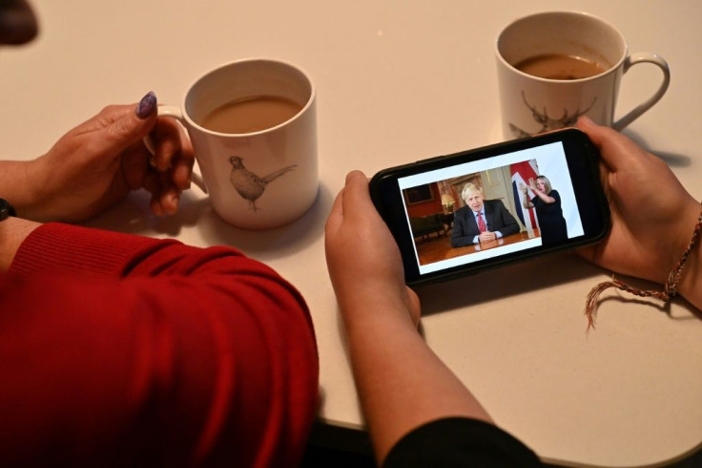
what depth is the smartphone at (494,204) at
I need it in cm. 63.9 cm or so.
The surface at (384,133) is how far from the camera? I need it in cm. Approximately 75.1 cm.
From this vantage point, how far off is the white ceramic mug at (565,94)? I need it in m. 0.670 m.
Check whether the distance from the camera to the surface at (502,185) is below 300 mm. No
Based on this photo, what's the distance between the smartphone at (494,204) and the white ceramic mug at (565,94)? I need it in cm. About 9.4 cm.
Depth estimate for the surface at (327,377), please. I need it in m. That's 0.609 m.
